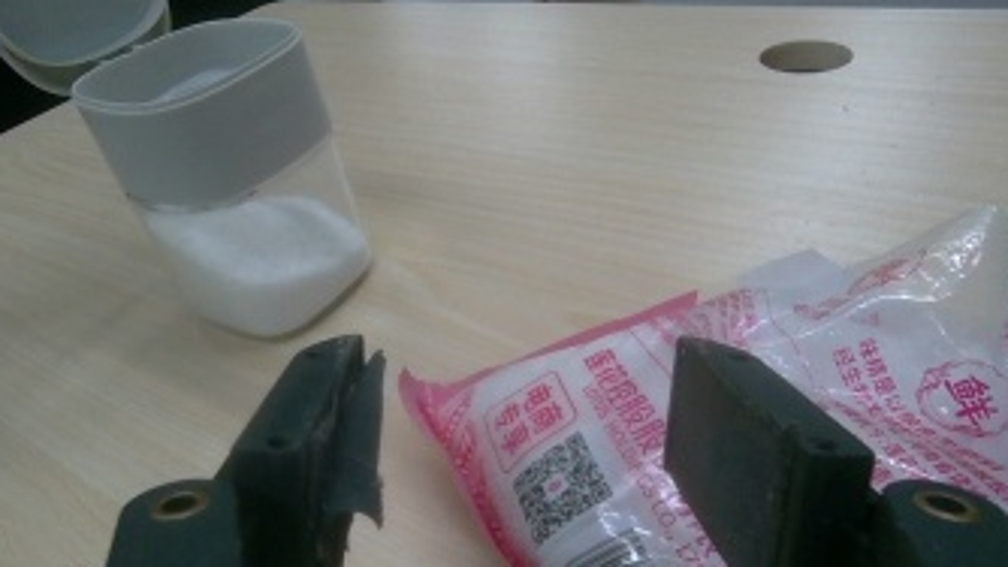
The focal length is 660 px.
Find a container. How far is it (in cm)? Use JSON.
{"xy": [224, 170], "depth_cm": 22.2}
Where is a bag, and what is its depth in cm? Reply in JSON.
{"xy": [876, 384], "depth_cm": 15.3}
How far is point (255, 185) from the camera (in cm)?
23.3
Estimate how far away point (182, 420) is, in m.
0.249
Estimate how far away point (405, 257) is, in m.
0.302
